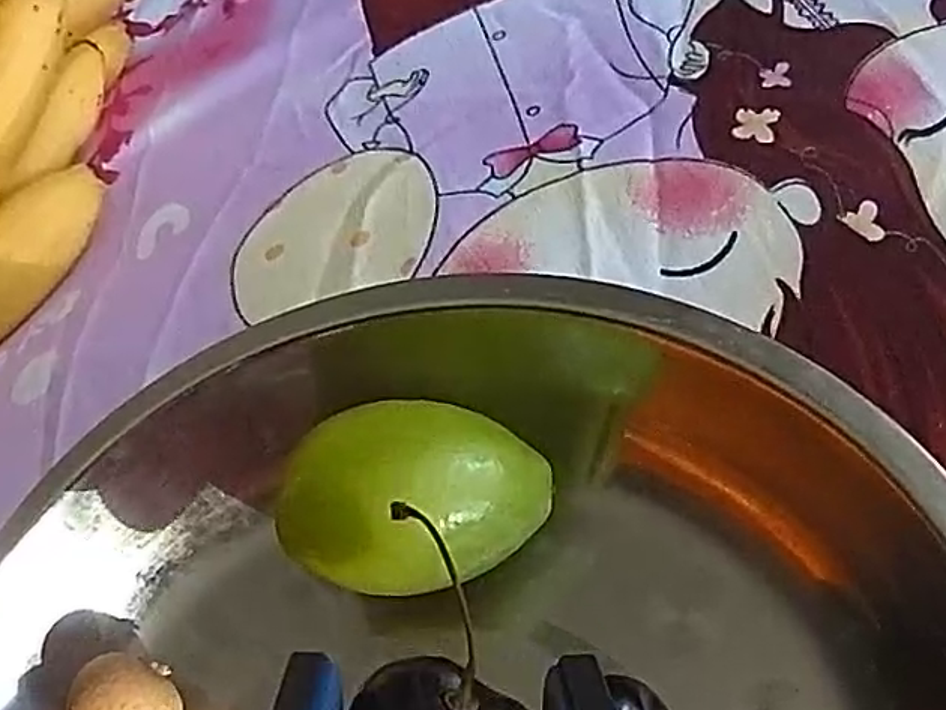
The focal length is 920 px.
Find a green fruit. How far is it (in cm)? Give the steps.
Location: (443, 458)
Edges: (277, 498), (553, 498)
Span in the image = 553 - 277 = 276 px
Real span ≈ 5.4 cm
Depth = focal length × real span / span in the image = 920 × 5.4 / 276 = 18.0 cm
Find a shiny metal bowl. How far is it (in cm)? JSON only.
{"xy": [753, 541], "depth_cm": 17.0}
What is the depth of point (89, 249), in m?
0.29
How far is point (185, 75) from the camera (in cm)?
31.4
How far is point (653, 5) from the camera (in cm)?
25.4
